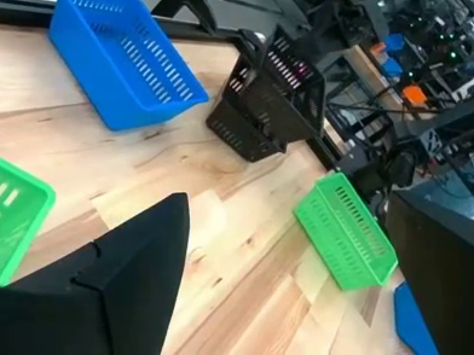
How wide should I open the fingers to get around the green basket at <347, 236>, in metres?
About 0.142 m across.
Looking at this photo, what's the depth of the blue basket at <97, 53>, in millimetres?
It's 359 mm away.
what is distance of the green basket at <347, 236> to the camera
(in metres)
The depth is 0.503 m.
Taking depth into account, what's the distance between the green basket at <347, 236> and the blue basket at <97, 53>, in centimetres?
Somewhere around 36.3 cm.
